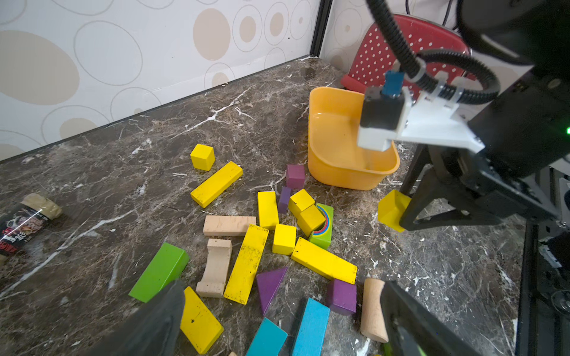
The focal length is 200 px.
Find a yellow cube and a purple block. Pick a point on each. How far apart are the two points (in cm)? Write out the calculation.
Yellow cube: at (202, 156), depth ≈ 34.7 cm
Purple block: at (341, 292), depth ≈ 24.6 cm
Difference in the image plane ≈ 26.9 cm
Depth difference = 34.7 - 24.6 = 10.1 cm
Straight-line distance = sqrt(difference in the image plane^2 + depth difference^2) = sqrt(26.9^2 + 10.1^2) = 28.7 cm
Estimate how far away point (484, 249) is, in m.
0.344
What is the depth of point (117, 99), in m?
0.425
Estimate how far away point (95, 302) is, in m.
0.232
